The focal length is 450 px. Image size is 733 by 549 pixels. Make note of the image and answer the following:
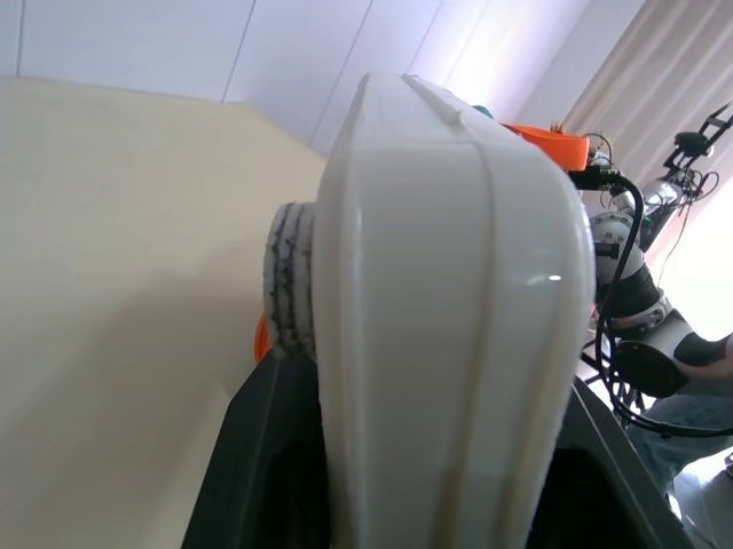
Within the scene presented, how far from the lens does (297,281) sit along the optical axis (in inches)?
2.41

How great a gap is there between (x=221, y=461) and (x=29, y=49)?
64.1 cm

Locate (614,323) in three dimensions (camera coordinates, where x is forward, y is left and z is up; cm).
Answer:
(40.4, -22.3, -4.2)

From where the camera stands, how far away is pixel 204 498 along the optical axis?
0.057 meters

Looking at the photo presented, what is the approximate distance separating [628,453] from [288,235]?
5.8cm

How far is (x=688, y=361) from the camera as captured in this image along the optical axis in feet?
1.276

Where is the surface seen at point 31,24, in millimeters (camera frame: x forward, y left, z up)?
(493, 371, 279)

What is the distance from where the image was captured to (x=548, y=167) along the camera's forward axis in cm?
6.5

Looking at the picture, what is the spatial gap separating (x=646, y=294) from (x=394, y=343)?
40.9cm

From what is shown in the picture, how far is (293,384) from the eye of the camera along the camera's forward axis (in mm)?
68

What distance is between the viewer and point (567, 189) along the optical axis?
64mm

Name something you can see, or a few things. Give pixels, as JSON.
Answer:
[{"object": "box", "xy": [448, 286]}]

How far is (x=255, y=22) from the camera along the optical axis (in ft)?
2.403

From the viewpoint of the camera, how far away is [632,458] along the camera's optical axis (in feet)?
0.208
